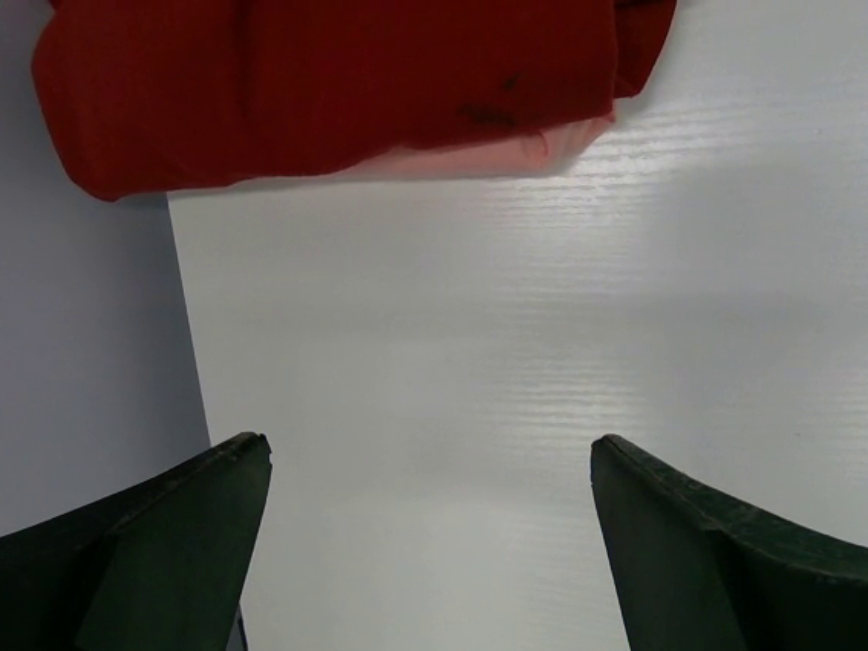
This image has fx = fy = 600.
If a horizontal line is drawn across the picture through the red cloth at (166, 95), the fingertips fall below it.
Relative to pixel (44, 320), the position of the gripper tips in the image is lower.
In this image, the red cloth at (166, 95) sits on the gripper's left.
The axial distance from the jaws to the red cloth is 12.4 centimeters.
